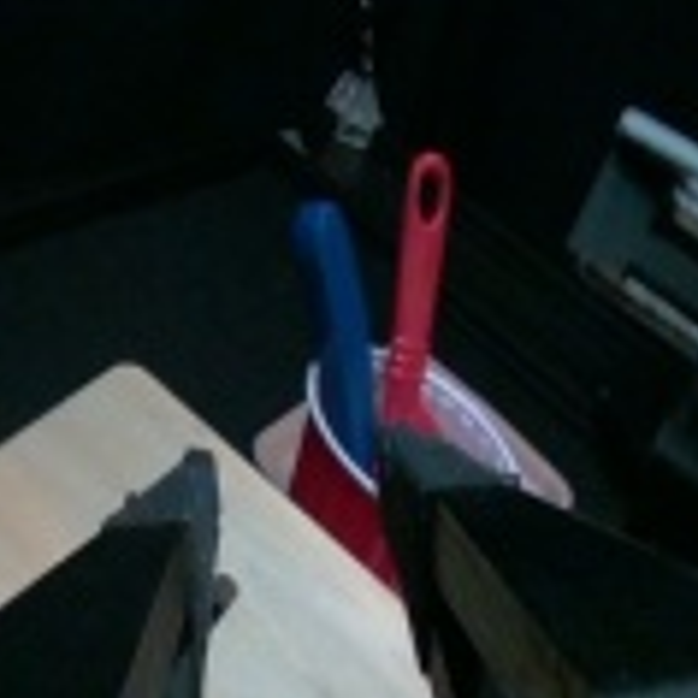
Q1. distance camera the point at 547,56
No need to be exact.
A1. about 0.87 m

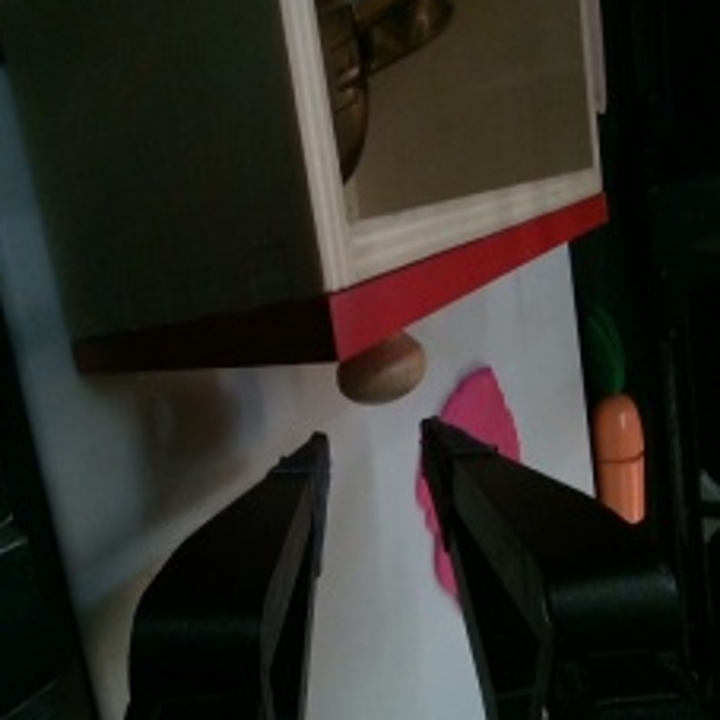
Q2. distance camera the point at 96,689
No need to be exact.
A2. about 0.12 m

